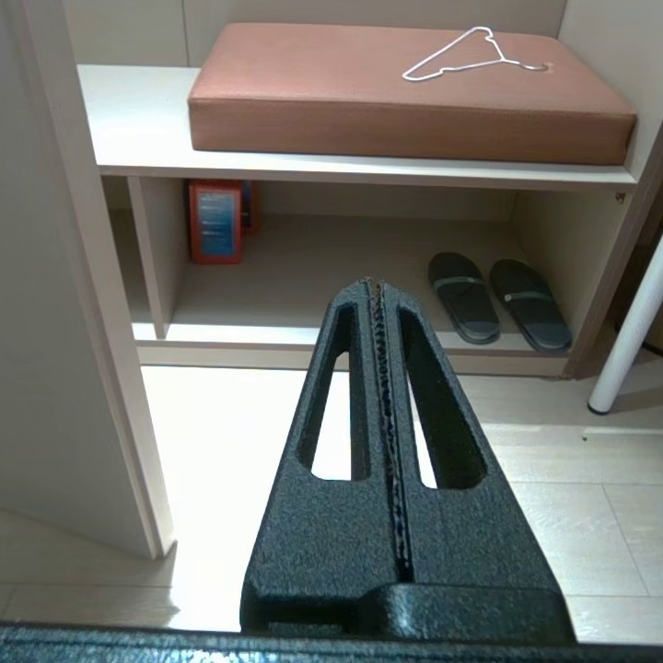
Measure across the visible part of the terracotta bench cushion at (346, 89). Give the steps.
Real span ≈ 67.0 cm
Opposite edges: (194, 84), (626, 101)
Span in the image = √((626 - 194)² + (101 - 84)²) = 432 px
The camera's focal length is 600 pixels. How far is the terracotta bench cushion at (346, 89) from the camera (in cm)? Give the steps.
Distance from the camera = focal length × real span / span in the image = 600 × 67.0 / 432 = 93.1 cm
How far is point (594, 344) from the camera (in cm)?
115.4
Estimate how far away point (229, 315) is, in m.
1.183
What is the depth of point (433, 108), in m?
0.886
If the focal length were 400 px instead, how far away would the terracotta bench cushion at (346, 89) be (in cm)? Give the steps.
Distance from the camera = focal length × real span / span in the image = 400 × 67.0 / 432 = 62.0 cm
